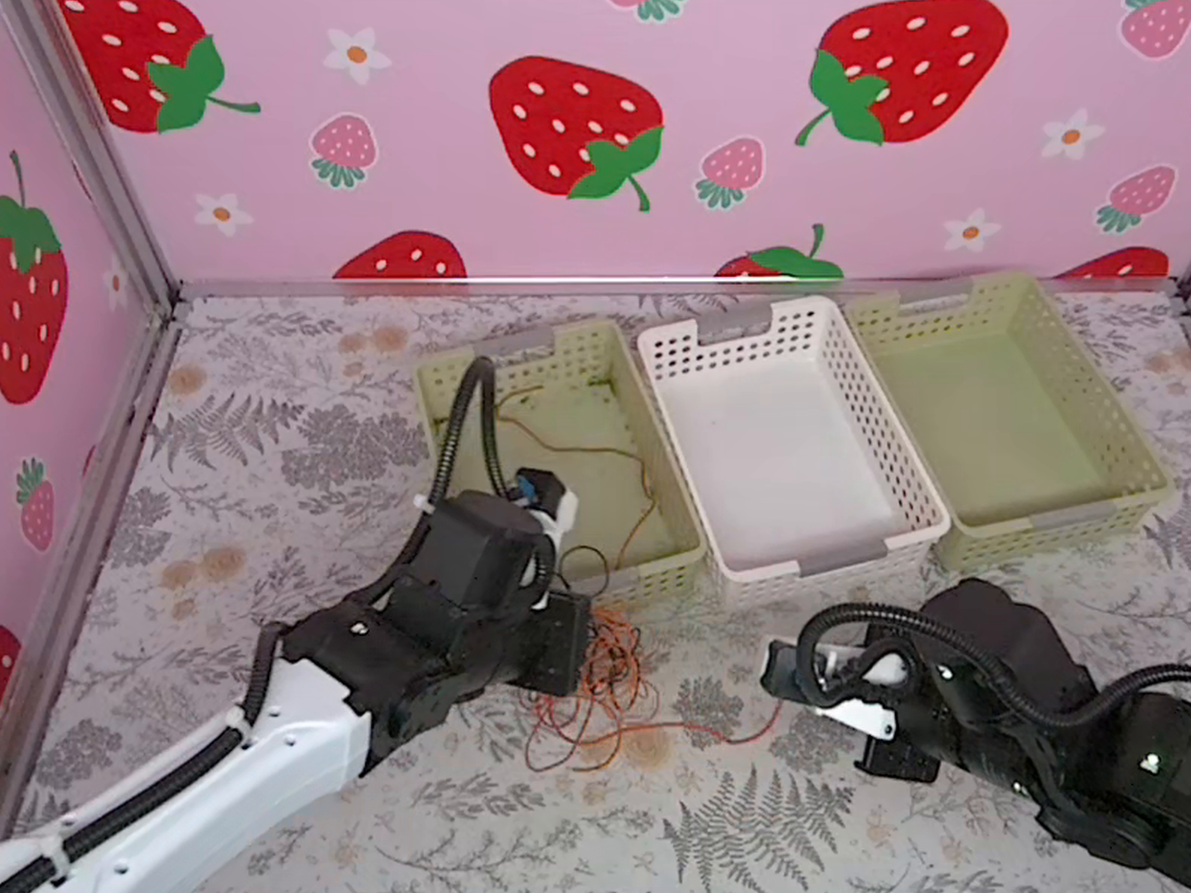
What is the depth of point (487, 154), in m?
1.137
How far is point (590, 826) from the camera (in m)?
0.865
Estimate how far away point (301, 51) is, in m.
1.050
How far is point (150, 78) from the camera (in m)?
1.063
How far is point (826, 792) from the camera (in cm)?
87.8
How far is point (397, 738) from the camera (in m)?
0.590
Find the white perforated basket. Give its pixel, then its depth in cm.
(777, 437), 109.0 cm
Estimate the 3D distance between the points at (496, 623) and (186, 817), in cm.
24.4
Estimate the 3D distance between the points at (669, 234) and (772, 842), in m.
0.649
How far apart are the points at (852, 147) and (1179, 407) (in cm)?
43.4
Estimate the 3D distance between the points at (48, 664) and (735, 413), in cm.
68.8
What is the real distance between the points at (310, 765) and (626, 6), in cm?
74.1
